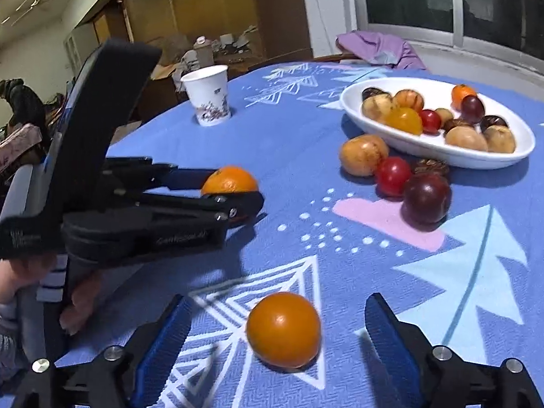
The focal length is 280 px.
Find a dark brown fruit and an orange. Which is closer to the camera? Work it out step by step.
Dark brown fruit: at (491, 120), depth ≈ 23.3 cm
Orange: at (283, 323), depth ≈ 12.1 cm
Comparison: 12.1 < 23.3
Closer to the camera: orange
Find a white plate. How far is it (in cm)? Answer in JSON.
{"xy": [435, 91], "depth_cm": 35.0}
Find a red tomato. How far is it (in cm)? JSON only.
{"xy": [393, 170], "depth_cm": 20.5}
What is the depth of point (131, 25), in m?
1.430
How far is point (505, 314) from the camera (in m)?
0.125
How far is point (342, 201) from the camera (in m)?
0.225
